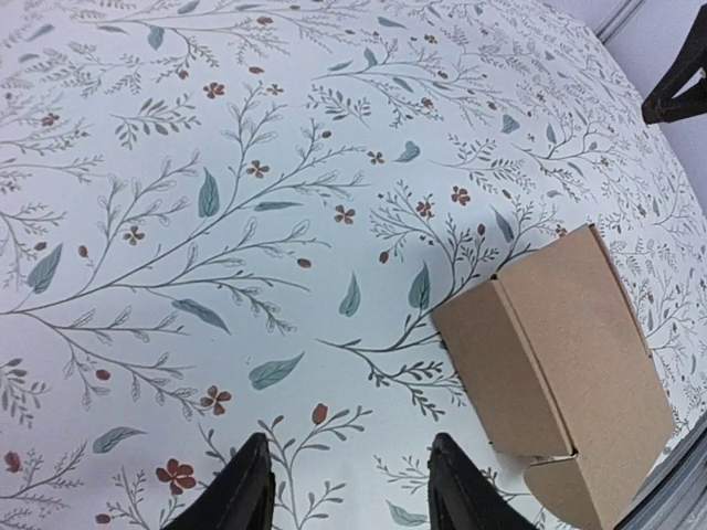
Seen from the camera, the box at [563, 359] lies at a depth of 16.5 centimetres.
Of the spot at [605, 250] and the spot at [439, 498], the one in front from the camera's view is the spot at [439, 498].
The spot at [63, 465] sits 13.5 centimetres from the camera.
